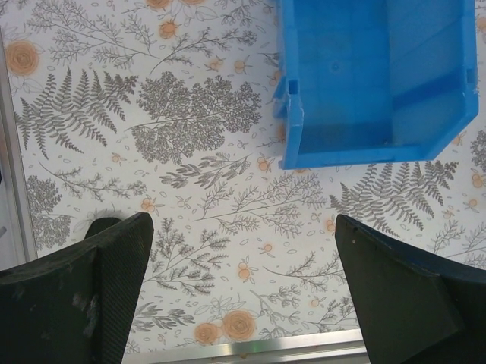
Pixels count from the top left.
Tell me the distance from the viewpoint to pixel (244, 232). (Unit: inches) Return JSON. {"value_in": 14.1}
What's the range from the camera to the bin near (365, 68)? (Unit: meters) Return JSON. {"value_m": 0.344}
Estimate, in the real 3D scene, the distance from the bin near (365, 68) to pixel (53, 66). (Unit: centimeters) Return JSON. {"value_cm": 36.6}
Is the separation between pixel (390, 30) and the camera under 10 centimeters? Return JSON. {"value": false}
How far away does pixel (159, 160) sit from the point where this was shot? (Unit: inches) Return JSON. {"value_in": 13.9}
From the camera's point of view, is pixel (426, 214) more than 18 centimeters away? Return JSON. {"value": true}
